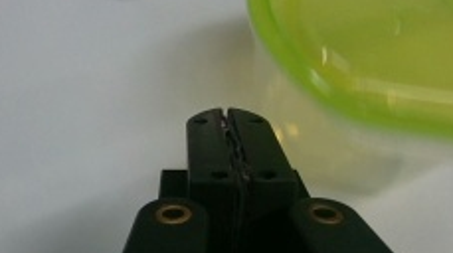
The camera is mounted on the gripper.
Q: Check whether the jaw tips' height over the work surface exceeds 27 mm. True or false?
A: True
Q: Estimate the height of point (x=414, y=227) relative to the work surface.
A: 0 mm
